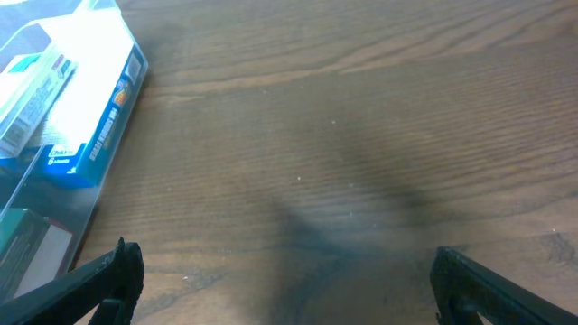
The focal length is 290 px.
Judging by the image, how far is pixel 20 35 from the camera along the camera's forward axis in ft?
1.015

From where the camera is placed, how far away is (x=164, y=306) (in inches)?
7.57

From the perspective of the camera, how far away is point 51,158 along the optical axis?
0.788 ft

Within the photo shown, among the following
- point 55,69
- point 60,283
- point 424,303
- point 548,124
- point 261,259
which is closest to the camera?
point 60,283

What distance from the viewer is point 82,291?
0.224 ft

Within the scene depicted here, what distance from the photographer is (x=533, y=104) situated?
23.6 centimetres

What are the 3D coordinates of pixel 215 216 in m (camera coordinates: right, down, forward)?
(-0.054, 0.042, 0.224)

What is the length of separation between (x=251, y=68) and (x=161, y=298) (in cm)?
23.4

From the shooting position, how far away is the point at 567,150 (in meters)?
0.209

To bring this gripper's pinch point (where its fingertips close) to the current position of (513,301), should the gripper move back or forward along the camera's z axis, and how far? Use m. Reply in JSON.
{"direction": "back", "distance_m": 0.032}

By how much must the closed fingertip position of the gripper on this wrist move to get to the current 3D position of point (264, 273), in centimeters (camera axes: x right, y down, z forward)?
(-1.5, 4.0, 10.0)

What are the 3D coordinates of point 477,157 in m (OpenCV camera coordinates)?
(0.143, -0.003, 0.217)

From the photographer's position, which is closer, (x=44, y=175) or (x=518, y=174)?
(x=518, y=174)

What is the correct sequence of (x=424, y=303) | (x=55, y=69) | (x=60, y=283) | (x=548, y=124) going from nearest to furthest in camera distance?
(x=60, y=283), (x=424, y=303), (x=548, y=124), (x=55, y=69)

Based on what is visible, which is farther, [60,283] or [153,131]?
[153,131]

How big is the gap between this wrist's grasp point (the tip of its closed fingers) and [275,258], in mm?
109

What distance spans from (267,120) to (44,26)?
0.275 meters

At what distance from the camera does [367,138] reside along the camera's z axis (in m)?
0.243

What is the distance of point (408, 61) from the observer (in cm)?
28.7

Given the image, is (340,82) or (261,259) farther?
(340,82)

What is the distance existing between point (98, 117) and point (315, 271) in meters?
0.230

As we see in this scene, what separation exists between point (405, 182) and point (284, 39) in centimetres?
21.9

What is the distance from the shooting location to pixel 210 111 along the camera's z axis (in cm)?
29.0

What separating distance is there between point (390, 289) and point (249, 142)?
0.158m

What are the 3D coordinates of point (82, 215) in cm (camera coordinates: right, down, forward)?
(-16.4, 4.4, 23.4)

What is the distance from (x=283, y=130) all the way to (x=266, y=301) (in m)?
0.140

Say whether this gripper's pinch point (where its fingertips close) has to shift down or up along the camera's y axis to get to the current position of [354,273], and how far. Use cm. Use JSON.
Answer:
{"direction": "down", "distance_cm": 3.6}
